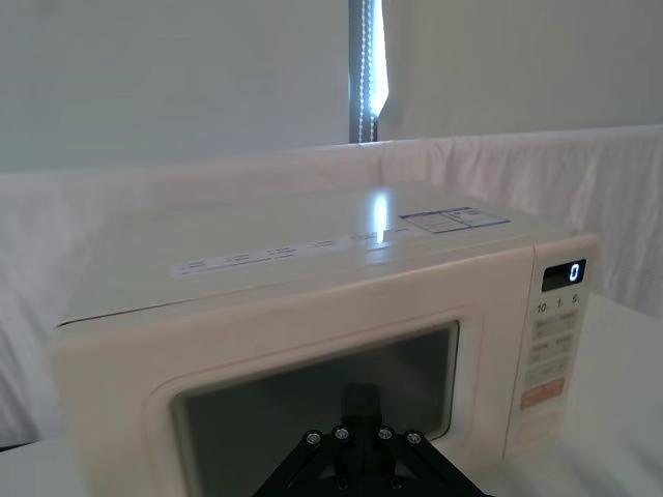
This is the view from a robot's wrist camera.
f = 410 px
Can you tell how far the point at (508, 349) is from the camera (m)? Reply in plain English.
Seen from the camera, the point at (508, 349) lies at a depth of 0.366 m.

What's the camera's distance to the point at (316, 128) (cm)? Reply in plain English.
Looking through the camera, the point at (316, 128) is about 83.0 cm away.

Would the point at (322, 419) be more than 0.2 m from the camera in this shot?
Yes

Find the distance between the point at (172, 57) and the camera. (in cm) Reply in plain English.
The point at (172, 57) lies at roughly 70.0 cm from the camera.

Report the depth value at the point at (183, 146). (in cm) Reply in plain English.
The camera is separated from the point at (183, 146) by 75.0 cm.

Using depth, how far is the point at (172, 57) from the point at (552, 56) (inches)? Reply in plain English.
The estimated distance from the point at (552, 56) to the point at (172, 57) is 32.5 in.

